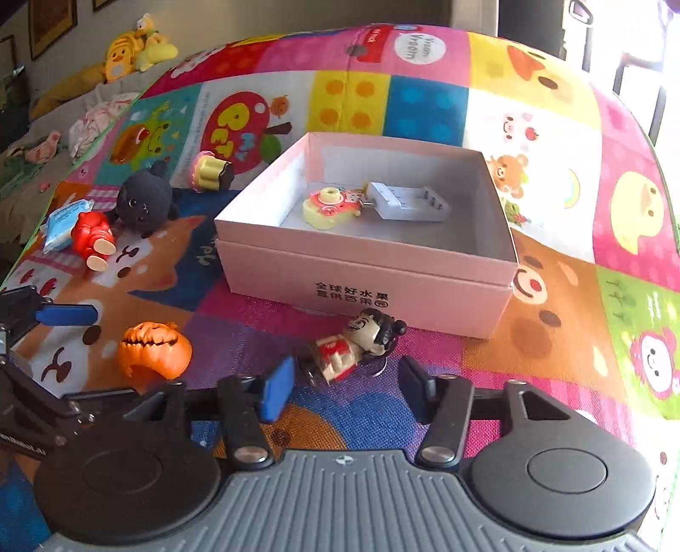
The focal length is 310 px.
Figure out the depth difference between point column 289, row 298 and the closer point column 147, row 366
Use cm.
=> 5.6
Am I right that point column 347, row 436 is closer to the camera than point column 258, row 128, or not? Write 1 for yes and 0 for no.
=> 1
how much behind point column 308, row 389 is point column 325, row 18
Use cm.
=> 69.7
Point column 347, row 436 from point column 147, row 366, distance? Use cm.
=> 13.2
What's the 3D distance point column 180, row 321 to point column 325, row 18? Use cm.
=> 123.2
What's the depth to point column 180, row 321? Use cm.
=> 22.2
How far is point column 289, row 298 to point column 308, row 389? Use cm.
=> 7.0
